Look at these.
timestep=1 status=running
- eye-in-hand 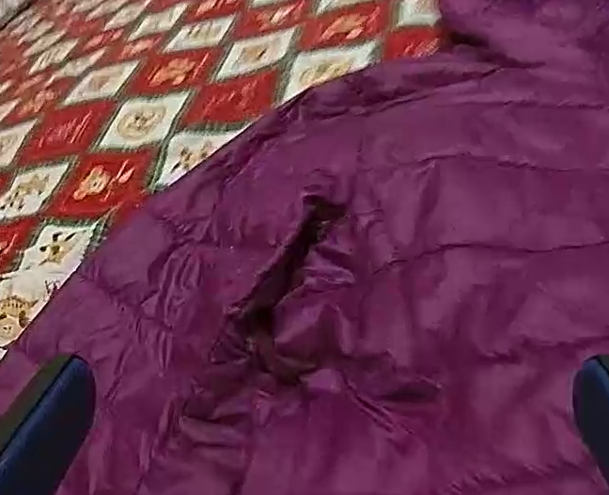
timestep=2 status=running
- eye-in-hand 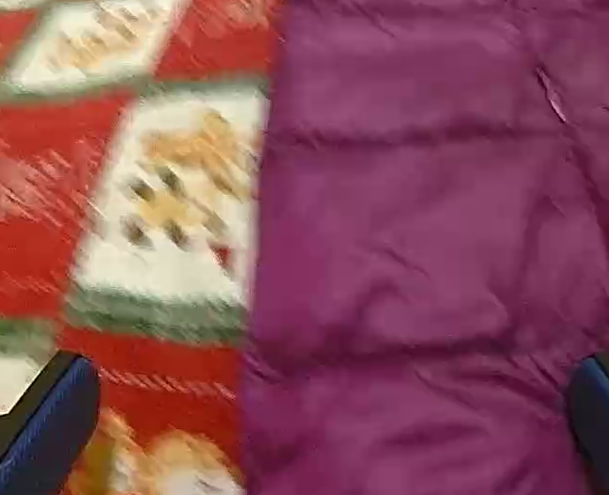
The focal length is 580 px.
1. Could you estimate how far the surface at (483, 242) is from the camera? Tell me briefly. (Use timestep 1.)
10.5 inches from the camera.
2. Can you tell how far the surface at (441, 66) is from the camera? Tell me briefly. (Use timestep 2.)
The depth is 6.3 inches.
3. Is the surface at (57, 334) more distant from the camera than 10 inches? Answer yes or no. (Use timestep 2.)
no
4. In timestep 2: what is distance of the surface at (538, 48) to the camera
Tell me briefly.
6.2 inches.
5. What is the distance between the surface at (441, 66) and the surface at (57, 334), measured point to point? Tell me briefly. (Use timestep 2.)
Best guess: 5.2 inches.
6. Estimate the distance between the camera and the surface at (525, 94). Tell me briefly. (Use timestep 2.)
Its depth is about 5.9 inches.
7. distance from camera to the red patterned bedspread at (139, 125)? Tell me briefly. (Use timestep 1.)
Close to 21.0 inches.
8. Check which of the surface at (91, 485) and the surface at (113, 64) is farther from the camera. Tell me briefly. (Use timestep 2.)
The surface at (113, 64) is the farther one.
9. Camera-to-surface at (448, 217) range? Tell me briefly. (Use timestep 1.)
Its depth is about 11.1 inches.
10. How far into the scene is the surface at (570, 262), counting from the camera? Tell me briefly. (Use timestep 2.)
Maybe 4.7 inches.
